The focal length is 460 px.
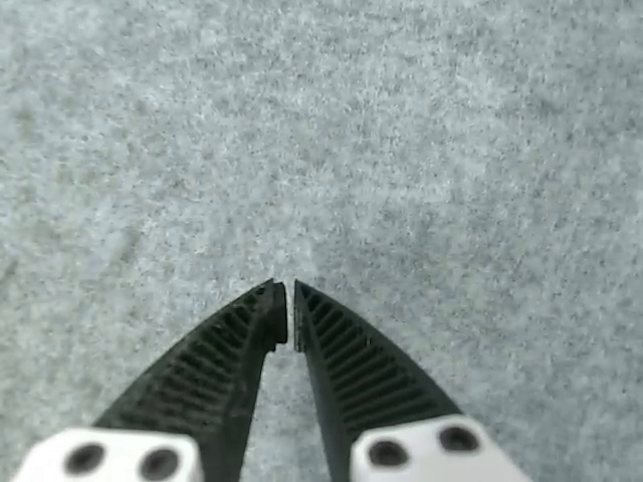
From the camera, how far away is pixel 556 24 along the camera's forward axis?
0.480ft

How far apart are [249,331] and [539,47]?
0.126 m

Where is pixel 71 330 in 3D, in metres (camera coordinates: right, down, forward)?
(-0.077, 0.031, 0.145)

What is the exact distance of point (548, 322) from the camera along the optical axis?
15.3 centimetres

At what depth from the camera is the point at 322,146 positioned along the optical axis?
14.5 centimetres

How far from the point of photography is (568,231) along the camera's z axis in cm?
15.1

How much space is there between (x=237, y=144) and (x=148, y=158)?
0.092 feet

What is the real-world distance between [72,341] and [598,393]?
175mm

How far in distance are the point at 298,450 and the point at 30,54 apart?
5.90 inches

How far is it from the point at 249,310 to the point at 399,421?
4.8cm

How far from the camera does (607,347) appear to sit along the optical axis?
0.510 feet

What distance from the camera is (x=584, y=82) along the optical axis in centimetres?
14.8

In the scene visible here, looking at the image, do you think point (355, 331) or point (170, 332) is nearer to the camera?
point (355, 331)

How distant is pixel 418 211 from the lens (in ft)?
0.484

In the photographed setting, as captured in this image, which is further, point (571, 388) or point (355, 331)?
point (571, 388)

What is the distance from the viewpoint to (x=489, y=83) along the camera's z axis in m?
0.146

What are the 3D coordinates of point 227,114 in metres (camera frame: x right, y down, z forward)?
(-0.028, -0.037, 0.143)

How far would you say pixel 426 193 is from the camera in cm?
14.7

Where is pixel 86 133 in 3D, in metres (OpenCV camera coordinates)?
(-0.071, -0.031, 0.141)

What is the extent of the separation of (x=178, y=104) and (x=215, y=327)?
0.241 ft

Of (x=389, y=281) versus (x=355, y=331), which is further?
(x=389, y=281)
